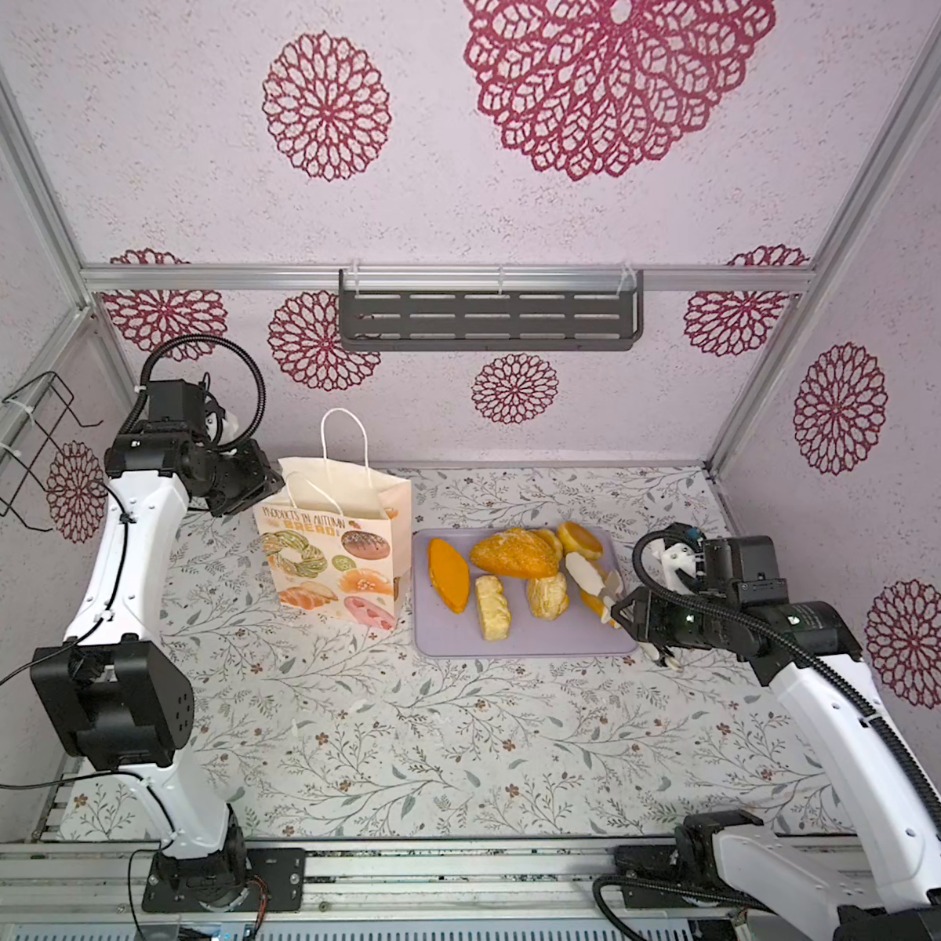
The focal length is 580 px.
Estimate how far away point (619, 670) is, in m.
0.946
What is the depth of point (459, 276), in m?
0.934
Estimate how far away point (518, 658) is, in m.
0.962
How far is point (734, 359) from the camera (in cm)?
109.6
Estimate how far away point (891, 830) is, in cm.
41.8
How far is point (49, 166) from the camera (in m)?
0.833
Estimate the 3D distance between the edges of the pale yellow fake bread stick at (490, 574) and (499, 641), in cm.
11.2
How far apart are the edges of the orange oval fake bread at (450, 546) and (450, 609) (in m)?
0.111
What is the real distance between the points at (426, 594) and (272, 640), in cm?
27.5
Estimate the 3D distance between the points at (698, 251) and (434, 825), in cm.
96.3
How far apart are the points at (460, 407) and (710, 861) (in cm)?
84.4
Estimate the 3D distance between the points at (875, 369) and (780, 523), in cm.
32.3
